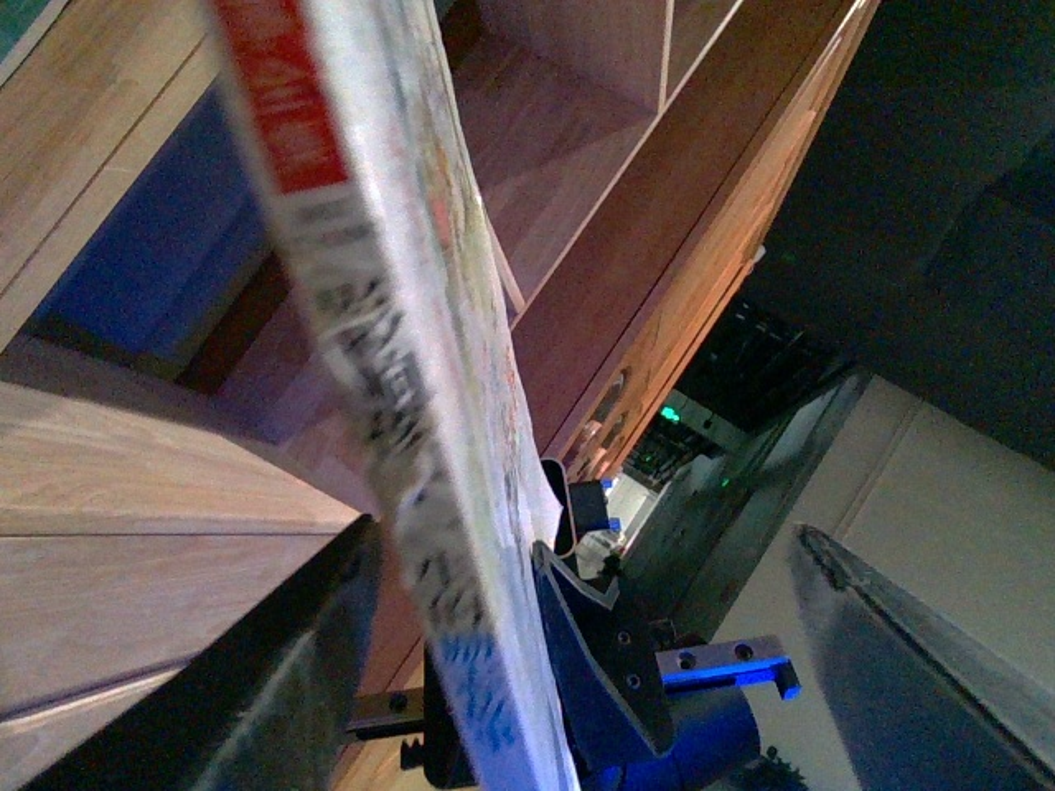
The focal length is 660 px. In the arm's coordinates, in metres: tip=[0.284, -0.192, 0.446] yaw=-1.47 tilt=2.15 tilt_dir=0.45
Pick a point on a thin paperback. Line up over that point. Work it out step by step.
Thin paperback: pixel (396, 378)
Going straight down, the gripper lands at: (479, 736)
Gap right in the picture ~ -0.031 m
Gap up in the picture ~ -0.032 m (as if seen from straight overhead; perspective puts the point's pixel above the landing spot)
Picture right, in the arm's axes = (cos(yaw), sin(yaw)) = (cos(-1.47), sin(-1.47)) = (0.101, -0.995)
Picture up, in the arm's axes = (-sin(yaw), cos(yaw)) = (0.995, 0.101)
Move = gap right * picture right + gap up * picture up = -0.031 * (0.101, -0.995) + (-0.032) * (0.995, 0.101) = (-0.035, 0.028) m
Target = tip + move = (0.284, -0.192) + (-0.035, 0.028) = (0.249, -0.164) m
Length of the move = sqrt((-0.035)**2 + 0.028**2) = 0.045 m
Lined up already (within 0.02 m)? 0.045 >= 0.02, so no
